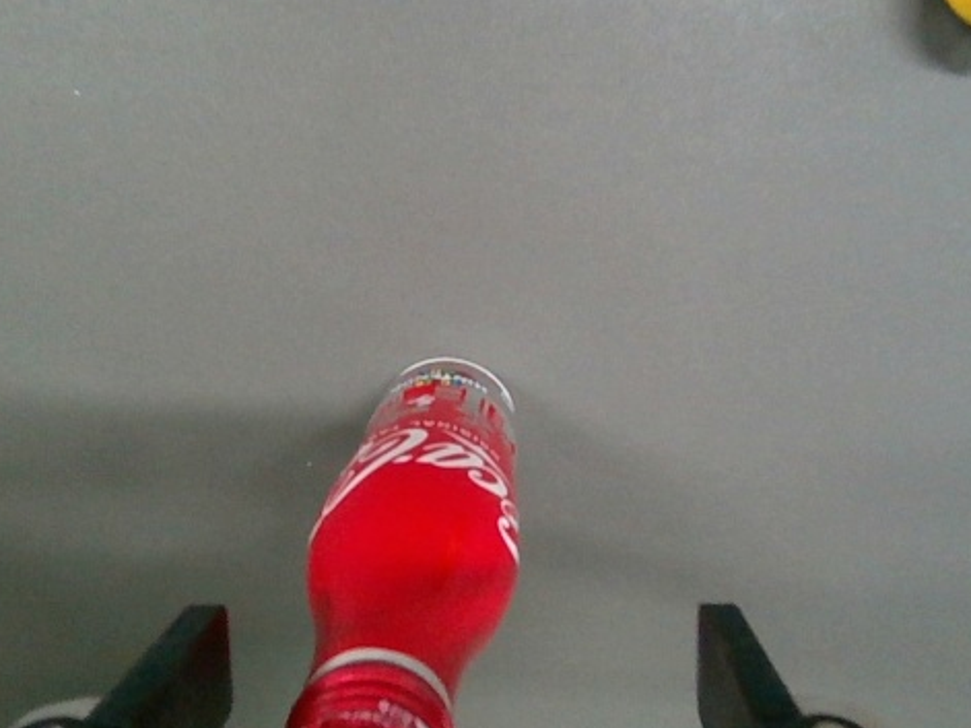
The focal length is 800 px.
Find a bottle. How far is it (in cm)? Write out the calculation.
Position in the image: (415, 537)
Edges: (308, 589), (500, 620)
Size in pixels = sqrt((500 - 308)^2 + (620 - 589)^2) = 194 px
Physical size ≈ 3.7 cm
Distance = focal length * physical size / size in pixels = 800 * 3.7 / 194 = 15.3 cm
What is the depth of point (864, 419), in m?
0.306
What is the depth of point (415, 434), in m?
0.191
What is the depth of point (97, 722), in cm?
10.7
